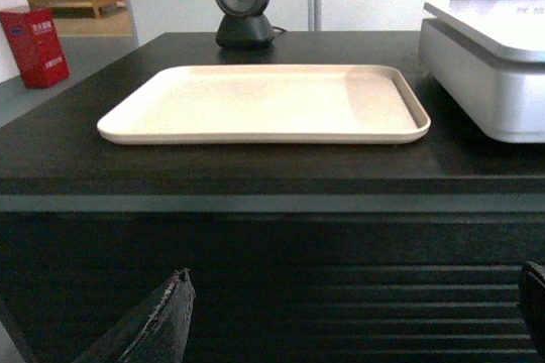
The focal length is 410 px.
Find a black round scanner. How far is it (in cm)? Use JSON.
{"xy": [244, 3], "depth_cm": 66.1}
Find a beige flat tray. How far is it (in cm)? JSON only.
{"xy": [268, 104], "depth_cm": 45.3}
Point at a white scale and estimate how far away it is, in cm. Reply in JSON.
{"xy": [530, 76], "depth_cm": 29.7}
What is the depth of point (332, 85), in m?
0.502
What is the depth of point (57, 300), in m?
0.372
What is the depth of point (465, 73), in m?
0.377
